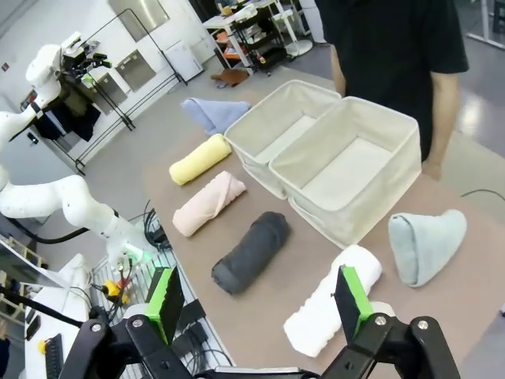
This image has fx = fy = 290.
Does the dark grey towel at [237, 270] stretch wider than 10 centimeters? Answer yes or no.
no
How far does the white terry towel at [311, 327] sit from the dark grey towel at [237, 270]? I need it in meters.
approximately 0.206 meters
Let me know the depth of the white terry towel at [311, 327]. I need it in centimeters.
approximately 44.5 centimeters
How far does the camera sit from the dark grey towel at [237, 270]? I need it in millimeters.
approximately 591 millimeters
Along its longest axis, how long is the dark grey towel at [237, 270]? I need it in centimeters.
approximately 20.9 centimeters
